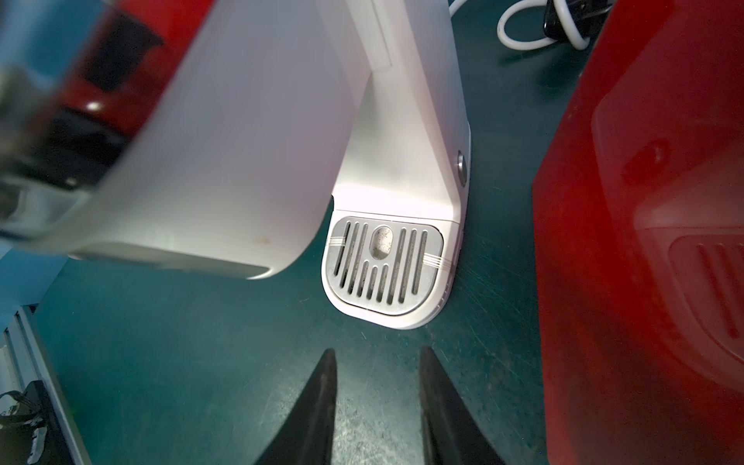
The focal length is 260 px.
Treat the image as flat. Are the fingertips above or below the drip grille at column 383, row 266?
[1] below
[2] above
1
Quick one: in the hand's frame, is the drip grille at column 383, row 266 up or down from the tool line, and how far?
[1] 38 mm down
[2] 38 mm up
1
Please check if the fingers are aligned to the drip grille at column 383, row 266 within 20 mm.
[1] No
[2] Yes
1
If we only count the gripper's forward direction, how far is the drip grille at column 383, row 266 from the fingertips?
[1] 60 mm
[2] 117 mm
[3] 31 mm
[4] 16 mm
2
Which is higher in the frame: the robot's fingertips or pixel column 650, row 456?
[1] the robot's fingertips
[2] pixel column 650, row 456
1
